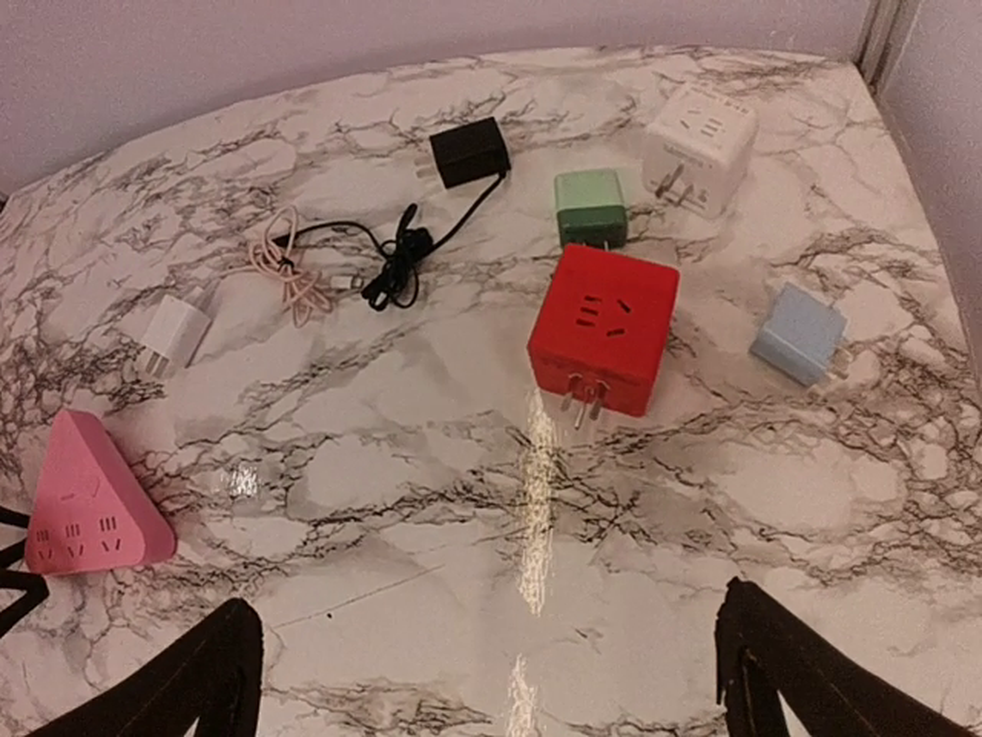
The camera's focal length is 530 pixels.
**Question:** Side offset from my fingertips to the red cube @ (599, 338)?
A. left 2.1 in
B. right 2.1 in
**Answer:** B

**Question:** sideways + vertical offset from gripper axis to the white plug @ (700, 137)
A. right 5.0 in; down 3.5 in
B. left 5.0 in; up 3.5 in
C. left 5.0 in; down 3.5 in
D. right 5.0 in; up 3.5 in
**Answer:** D

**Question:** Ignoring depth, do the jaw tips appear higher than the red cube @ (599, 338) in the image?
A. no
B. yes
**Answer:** A

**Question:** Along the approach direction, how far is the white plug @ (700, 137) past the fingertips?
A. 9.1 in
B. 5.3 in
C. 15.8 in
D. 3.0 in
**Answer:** A

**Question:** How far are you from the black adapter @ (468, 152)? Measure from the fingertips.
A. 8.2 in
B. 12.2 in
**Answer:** B

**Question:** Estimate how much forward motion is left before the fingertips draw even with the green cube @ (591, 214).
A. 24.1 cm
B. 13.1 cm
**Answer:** A

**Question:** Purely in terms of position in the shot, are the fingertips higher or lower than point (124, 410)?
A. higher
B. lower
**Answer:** B

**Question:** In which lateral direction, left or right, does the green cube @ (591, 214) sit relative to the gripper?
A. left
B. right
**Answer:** B

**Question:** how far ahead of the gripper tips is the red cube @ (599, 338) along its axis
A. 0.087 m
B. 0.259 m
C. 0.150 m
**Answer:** C

